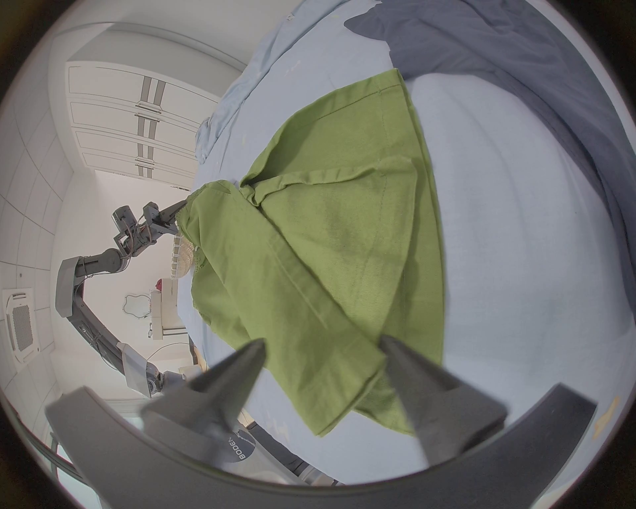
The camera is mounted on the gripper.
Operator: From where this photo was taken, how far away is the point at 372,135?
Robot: The camera is 11.2 cm from the point at 372,135.
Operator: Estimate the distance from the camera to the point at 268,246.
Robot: It's about 15.9 cm away.
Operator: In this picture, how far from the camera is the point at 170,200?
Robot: Roughly 191.0 cm.
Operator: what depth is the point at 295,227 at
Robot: I'd say 14.7 cm.
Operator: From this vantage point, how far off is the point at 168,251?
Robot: It's roughly 218.1 cm from the lens.
